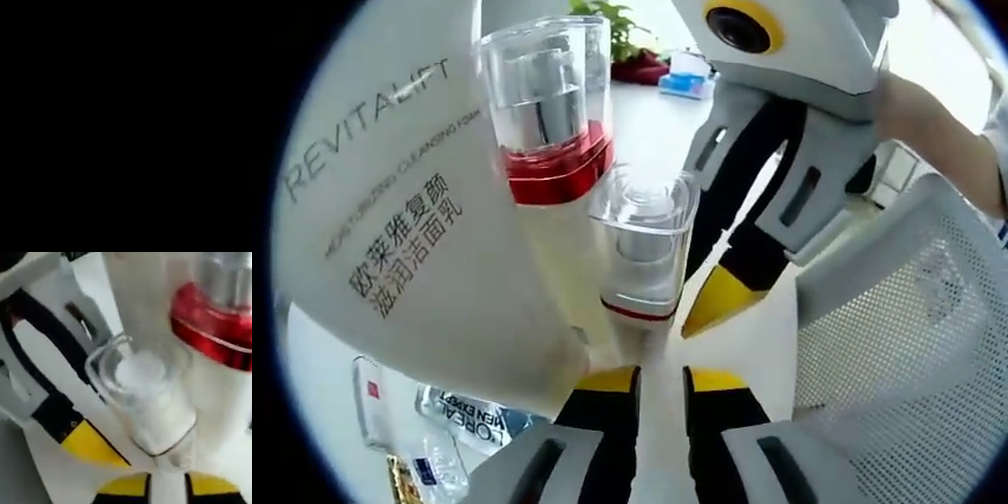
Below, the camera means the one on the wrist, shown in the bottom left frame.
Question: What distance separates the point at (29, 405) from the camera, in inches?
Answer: 4.1 in

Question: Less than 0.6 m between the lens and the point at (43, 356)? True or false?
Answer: True

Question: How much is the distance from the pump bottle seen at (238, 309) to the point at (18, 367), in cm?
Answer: 10.4 cm

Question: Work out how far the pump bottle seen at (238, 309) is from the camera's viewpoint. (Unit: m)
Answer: 0.048 m

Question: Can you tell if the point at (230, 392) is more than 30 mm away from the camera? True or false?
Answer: True

